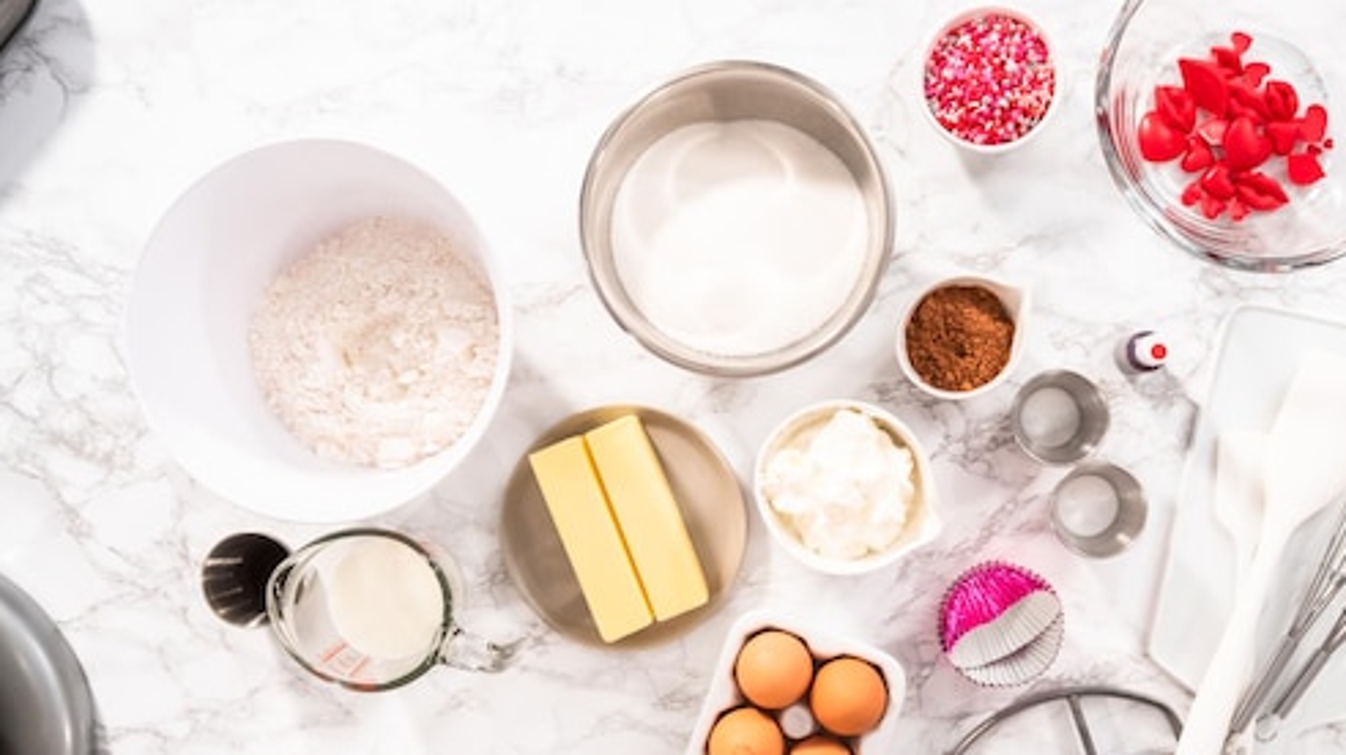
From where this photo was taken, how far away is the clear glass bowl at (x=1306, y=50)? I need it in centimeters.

90.4 cm

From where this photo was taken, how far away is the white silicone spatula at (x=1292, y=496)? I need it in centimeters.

87.1 cm

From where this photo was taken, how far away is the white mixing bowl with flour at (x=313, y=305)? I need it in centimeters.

83.2 cm

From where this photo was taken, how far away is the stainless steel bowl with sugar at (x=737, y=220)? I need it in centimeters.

86.0 cm

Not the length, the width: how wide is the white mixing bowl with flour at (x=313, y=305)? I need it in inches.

8.4 in

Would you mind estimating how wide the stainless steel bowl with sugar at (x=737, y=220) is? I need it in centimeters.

18.1 cm

